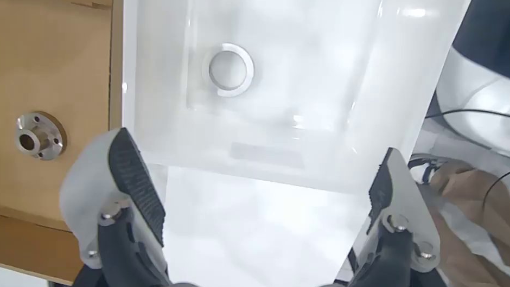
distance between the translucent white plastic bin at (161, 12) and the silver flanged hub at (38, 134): 191 millimetres
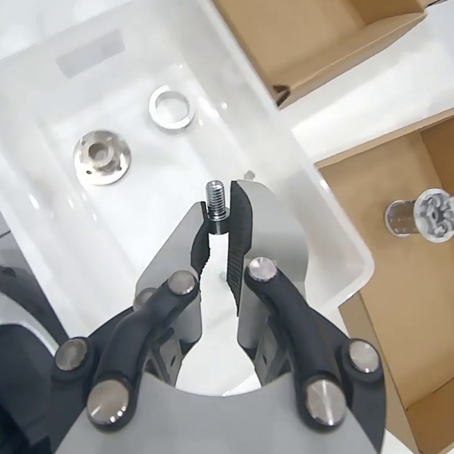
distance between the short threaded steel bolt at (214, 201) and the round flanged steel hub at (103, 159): 224 millimetres
